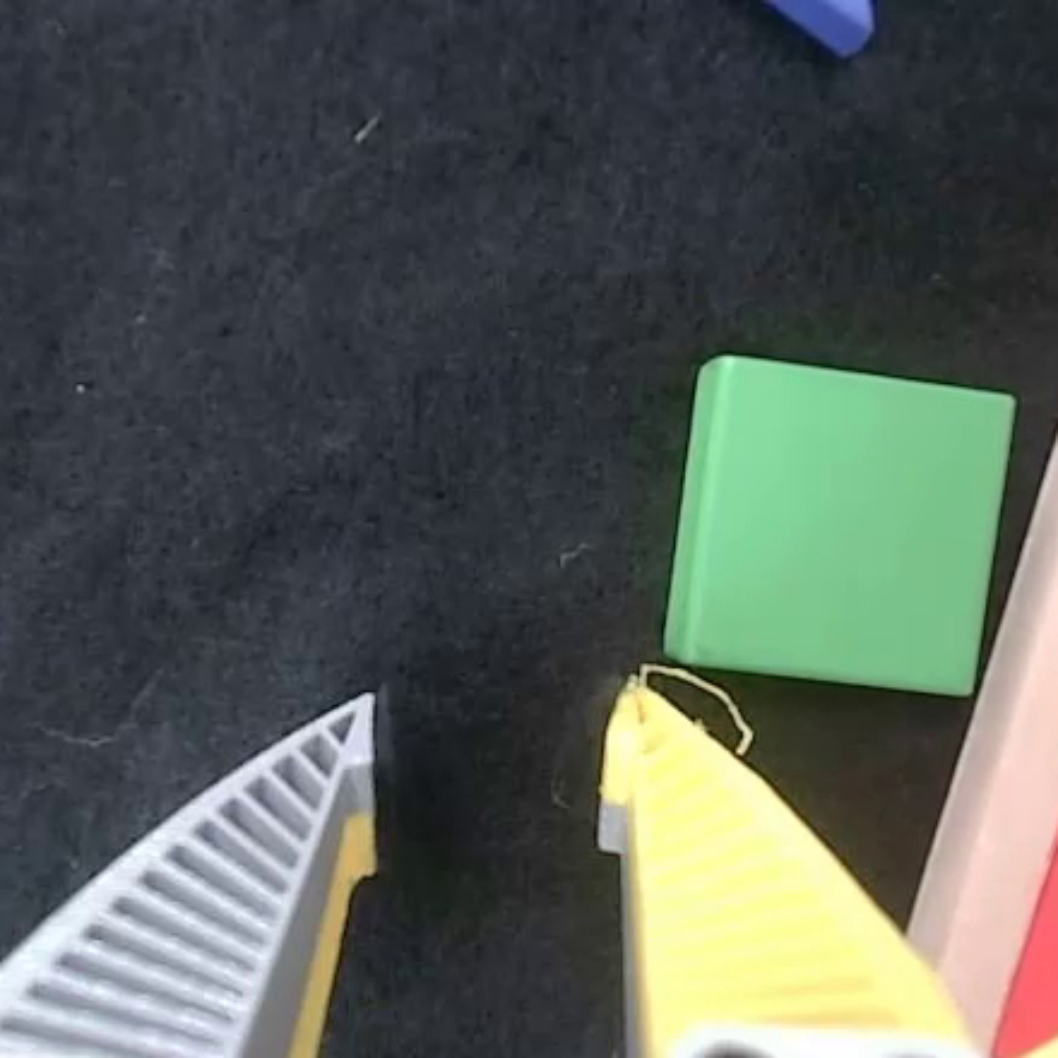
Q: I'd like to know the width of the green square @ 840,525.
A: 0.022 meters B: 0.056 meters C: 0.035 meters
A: C: 0.035 meters
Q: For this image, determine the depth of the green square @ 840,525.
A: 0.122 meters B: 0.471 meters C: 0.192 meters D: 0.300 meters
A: A: 0.122 meters
